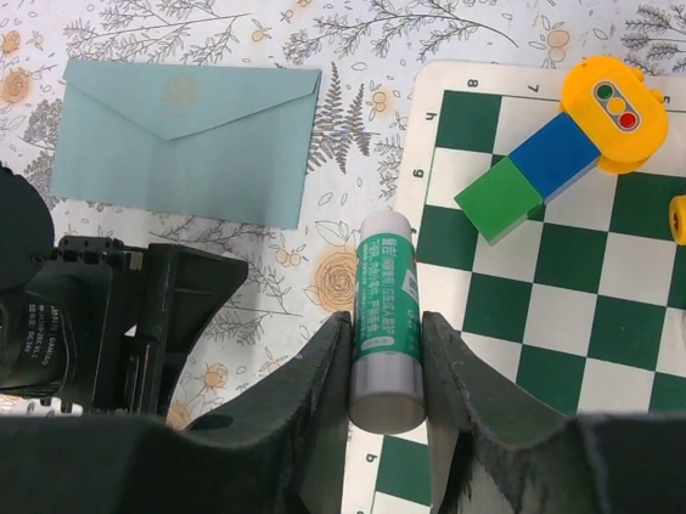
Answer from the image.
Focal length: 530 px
> The surface at (446, 436) or the surface at (682, 257): which one is farther away from the camera?
[A] the surface at (682, 257)
[B] the surface at (446, 436)
[A]
> The surface at (110, 198): how much farther than the surface at (606, 67)?
[A] 224 mm
[B] 151 mm
[B]
> Hey, which is nearer the camera, the surface at (613, 11) or the surface at (349, 82)?
[A] the surface at (613, 11)
[B] the surface at (349, 82)
[A]
> How far into the scene is the surface at (214, 250), counting from the camera?
[A] 807 mm
[B] 1686 mm
[C] 185 mm
[D] 387 mm
[D]
